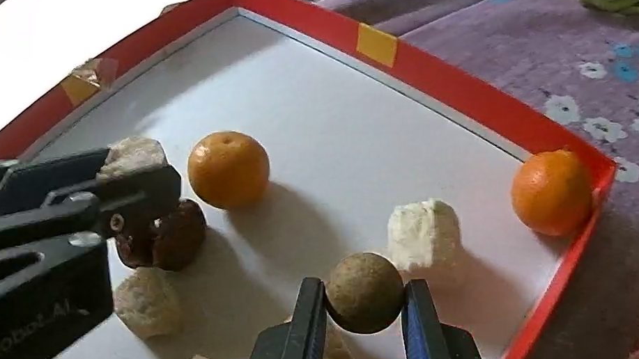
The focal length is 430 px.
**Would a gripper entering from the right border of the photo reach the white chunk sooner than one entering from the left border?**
Yes

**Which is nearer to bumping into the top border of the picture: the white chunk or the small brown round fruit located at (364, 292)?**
The white chunk

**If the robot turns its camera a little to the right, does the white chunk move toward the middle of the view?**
Yes

